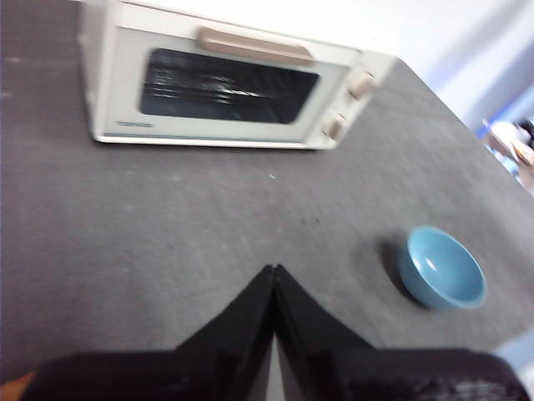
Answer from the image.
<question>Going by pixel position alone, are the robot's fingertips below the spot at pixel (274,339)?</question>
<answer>no</answer>
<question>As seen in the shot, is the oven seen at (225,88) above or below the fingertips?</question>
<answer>above</answer>
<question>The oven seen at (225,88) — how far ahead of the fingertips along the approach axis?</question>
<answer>roughly 37.3 centimeters</answer>
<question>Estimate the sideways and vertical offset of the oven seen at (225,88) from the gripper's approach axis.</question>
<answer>5.9 centimeters left, 3.7 centimeters up</answer>
